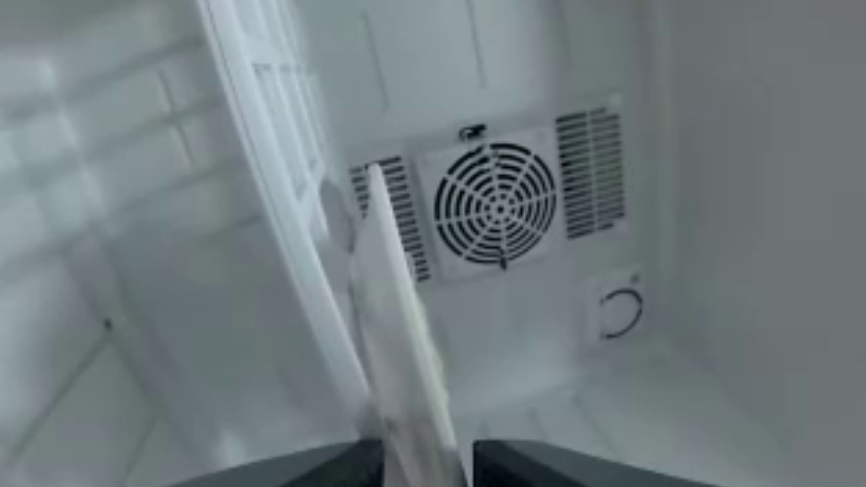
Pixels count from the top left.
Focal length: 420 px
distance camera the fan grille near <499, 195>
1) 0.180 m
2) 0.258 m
2
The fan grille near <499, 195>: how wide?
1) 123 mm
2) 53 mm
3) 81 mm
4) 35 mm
3
